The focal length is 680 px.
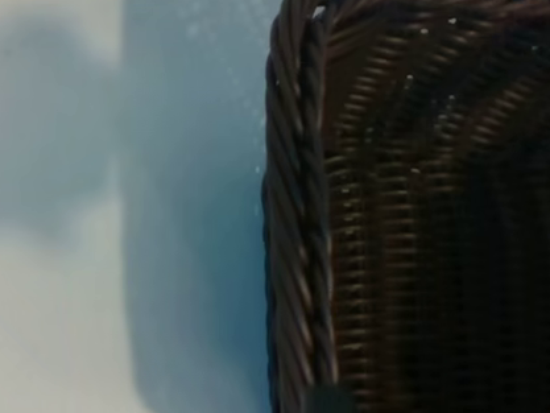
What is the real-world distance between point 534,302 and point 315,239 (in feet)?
0.53

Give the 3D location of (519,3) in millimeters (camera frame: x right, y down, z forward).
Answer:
(80, -67, 231)

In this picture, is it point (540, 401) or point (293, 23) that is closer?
point (293, 23)

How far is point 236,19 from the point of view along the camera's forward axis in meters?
0.30

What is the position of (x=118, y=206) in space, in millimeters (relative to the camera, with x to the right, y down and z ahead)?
(-63, 0, 270)

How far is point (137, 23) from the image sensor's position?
287mm

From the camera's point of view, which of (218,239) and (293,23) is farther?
(218,239)

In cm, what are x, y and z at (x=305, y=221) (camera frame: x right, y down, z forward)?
(0.9, 0.4, 19.5)

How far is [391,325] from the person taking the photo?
0.29m

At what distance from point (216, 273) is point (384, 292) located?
7.0 centimetres

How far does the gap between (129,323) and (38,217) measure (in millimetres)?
54

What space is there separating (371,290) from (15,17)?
183 millimetres

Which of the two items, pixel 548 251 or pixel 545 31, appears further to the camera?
pixel 548 251

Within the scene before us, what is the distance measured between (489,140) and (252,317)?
0.422ft

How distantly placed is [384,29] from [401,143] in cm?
7.5

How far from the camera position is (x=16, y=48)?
0.875 feet

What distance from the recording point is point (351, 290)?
28.5 cm

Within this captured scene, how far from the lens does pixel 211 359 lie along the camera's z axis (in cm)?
27.3

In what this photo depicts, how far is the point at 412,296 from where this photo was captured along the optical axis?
0.29 metres

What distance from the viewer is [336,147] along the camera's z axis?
0.945 ft

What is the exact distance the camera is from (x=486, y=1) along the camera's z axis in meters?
0.23
